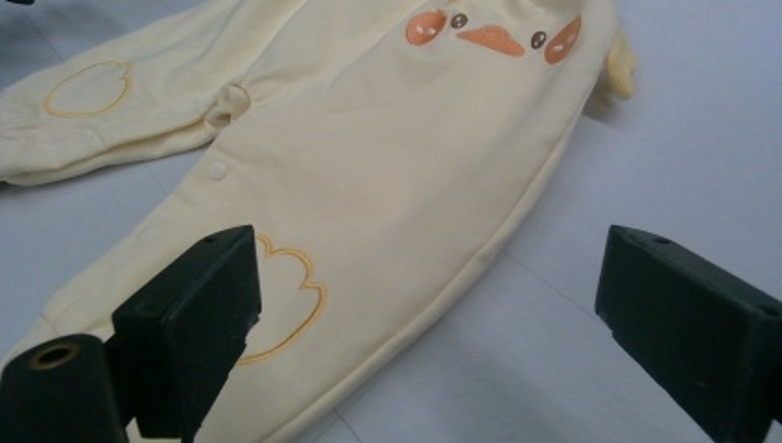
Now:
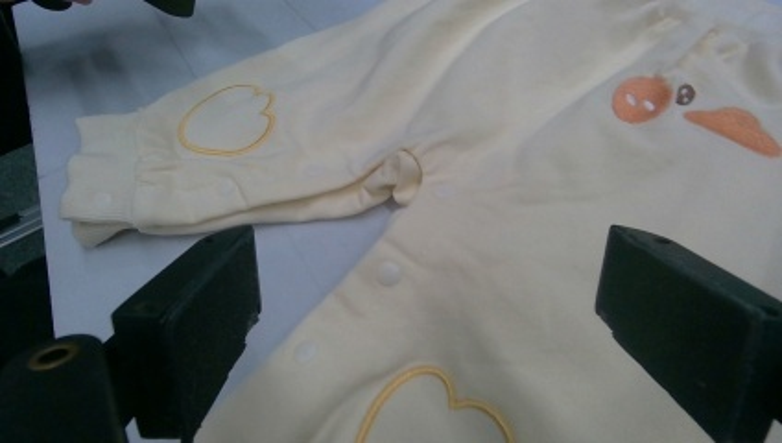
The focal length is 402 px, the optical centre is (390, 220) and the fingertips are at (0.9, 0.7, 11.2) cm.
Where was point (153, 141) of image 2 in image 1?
[17, 110]
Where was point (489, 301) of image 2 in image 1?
[298, 180]
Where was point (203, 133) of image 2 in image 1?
[69, 102]
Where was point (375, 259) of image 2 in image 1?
[206, 162]
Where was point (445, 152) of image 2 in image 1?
[270, 84]
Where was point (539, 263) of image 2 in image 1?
[340, 149]
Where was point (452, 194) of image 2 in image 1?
[273, 111]
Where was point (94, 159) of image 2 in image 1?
out of view
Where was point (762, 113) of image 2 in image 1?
[513, 28]
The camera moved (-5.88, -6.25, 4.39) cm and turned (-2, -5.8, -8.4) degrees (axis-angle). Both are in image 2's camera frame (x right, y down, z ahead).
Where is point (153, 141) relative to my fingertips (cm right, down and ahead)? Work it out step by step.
Match in image 1: (17, 110)
Lens distortion: small
Without the rotation = (17, 110) rotated by (2, 5.8, 8.4) degrees = (102, 57)
Disparity in y = 57 − 141 = -84 px
Pixels from centre = 57 − 220 = -163 px
Depth = (focal length × move down − pixels from centre × move ahead) ÷ disparity = (402 × (-6.25) − (-163) × 4.39) ÷ (-84) = (-2512.5 − (-715.57)) ÷ (-84) = -1796.93 ÷ (-84) = 21.4 cm
Right of the camera = (x − centre x) × depth ÷ focal length = (153 − 390) × 21.4 ÷ 402 = -12.6 cm
Down from the camera = (y − centre y) × depth ÷ focal length = (141 − 220) × 21.4 ÷ 402 = -4.2 cm
From the fingertips = (right, down, depth) − fingertips = (-12.6, -4.2, 21.4) − (0.9, 0.7, 11.2) = (-13.5, -4.9, 10.2) cm
Between the fingers? no
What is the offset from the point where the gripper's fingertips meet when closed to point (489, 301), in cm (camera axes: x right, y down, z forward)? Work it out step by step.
Match in image 1: (298, 180)
Lens distortion: small
Without the rotation = (298, 180) rotated by (2, 5.8, 8.4) degrees = (347, 157)
Disparity in y = 157 − 301 = -144 px
Pixels from centre = 157 − 220 = -63 px
Depth = (focal length × move down − pixels from centre × move ahead) ÷ disparity = (402 × (-6.25) − (-63) × 4.39) ÷ (-144) = (-2512.5 − (-276.57)) ÷ (-144) = -2235.93 ÷ (-144) = 15.5 cm
Right of the camera = (x − centre x) × depth ÷ focal length = (489 − 390) × 15.5 ÷ 402 = 3.8 cm
Down from the camera = (y − centre y) × depth ÷ focal length = (301 − 220) × 15.5 ÷ 402 = 3.1 cm
From the fingertips = (right, down, depth) − fingertips = (3.8, 3.1, 15.5) − (0.9, 0.7, 11.2) = (2.9, 2.4, 4.3) cm
Between the fingers? no
